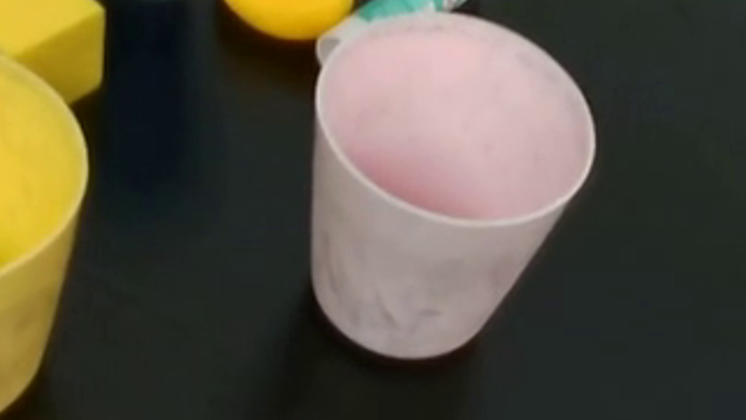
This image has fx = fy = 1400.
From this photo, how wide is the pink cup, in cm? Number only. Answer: 8.0
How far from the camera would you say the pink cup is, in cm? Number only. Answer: 46.5
